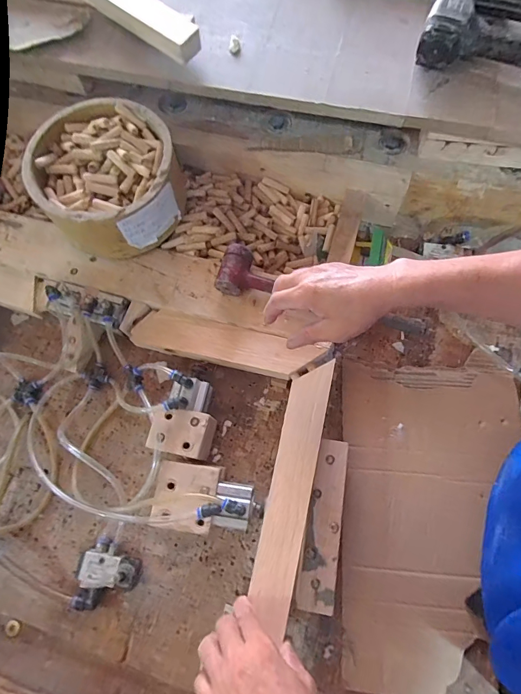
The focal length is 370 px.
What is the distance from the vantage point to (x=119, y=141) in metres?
0.562

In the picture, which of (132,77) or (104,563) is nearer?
(104,563)

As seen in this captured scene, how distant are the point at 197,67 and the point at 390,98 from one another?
0.953 feet

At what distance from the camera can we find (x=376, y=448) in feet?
1.810

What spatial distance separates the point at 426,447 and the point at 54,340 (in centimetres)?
62.8

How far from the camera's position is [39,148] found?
1.854ft

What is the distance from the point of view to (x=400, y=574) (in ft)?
1.635

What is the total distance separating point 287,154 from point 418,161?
215mm

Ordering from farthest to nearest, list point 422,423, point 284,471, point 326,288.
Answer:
point 422,423, point 284,471, point 326,288

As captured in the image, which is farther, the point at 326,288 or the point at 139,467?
the point at 139,467

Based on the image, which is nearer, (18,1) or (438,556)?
(438,556)

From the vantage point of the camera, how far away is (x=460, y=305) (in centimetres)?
37.9

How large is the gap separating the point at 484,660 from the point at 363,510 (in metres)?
0.220

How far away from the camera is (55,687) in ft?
1.591

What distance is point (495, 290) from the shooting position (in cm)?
36.1

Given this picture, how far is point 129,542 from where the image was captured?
53.0cm

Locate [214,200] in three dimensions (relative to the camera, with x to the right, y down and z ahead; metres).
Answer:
(-0.080, -0.256, 0.644)

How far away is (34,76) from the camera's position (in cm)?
67.7

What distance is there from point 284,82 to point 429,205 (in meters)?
0.319

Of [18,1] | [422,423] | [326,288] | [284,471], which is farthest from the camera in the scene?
[18,1]

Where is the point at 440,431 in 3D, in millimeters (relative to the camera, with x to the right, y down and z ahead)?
(270, 126, 556)

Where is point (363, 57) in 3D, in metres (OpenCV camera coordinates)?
(0.158, -0.444, 0.567)

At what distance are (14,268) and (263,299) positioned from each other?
0.423m
